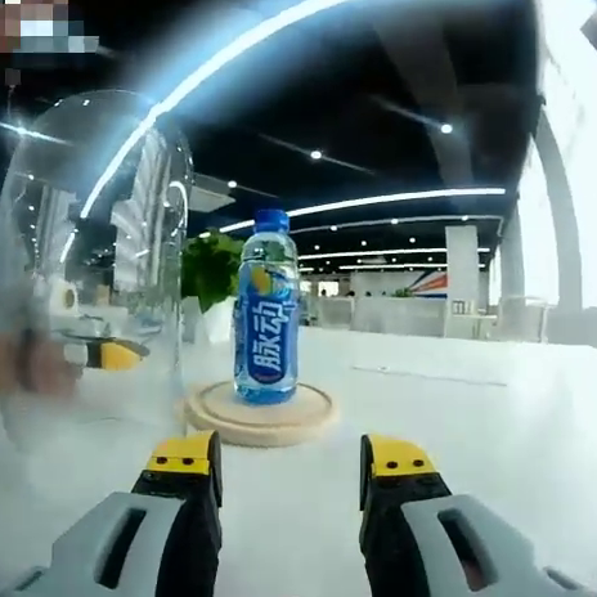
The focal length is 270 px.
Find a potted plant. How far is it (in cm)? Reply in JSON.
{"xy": [210, 257], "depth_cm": 64.5}
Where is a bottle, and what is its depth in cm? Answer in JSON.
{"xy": [268, 275], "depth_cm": 26.5}
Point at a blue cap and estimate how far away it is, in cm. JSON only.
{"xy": [268, 219], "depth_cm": 27.9}
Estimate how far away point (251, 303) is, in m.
0.268
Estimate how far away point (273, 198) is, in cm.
421.1
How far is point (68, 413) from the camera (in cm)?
19.6
